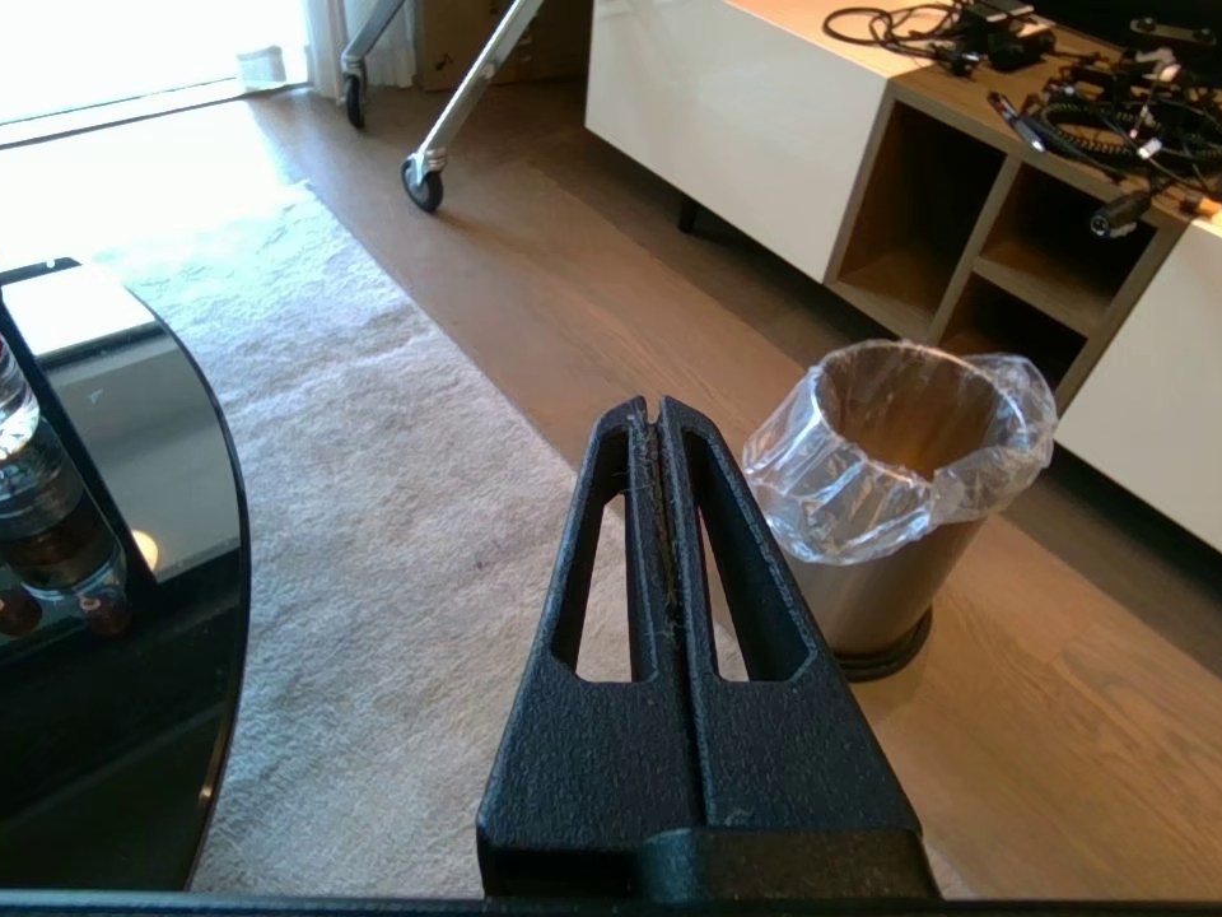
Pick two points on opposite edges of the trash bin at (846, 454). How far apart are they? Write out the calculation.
Physical span: about 21.4 cm
Edges: (779, 407), (969, 540)
Span in pixels = sqrt((969 - 779)^2 + (540 - 407)^2) = 232 px
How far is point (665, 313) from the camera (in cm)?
136.2
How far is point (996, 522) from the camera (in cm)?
107.8
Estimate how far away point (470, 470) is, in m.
1.097
